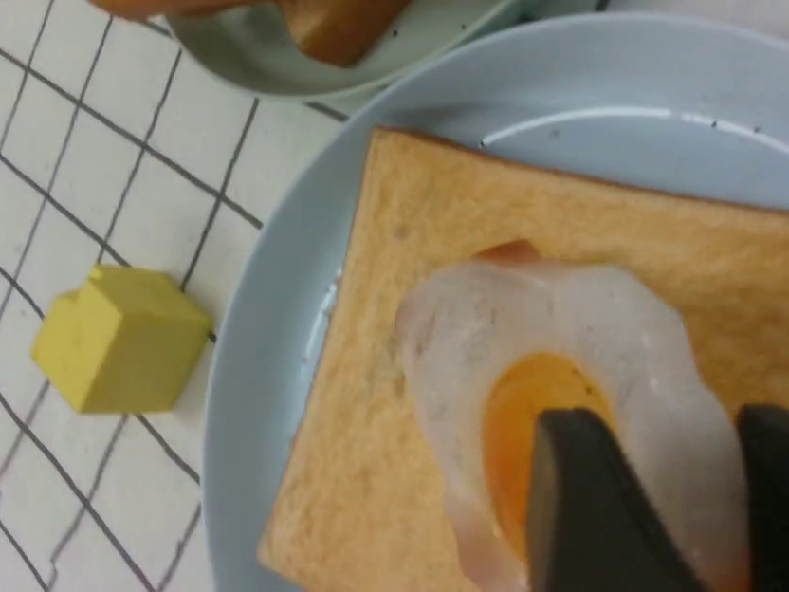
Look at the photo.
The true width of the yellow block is 5 centimeters.
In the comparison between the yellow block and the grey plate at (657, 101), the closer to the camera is the grey plate.
